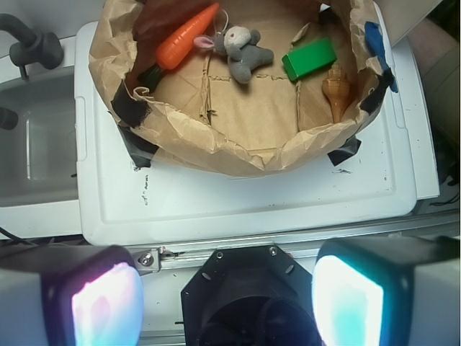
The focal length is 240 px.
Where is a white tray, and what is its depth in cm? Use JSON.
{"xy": [237, 194], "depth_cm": 27.9}
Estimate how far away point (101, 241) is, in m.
0.28
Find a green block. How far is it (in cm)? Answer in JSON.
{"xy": [308, 60], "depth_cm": 26.6}
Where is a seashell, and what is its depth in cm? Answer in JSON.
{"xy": [336, 90], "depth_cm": 26.2}
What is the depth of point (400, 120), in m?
0.28
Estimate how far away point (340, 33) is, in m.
0.27
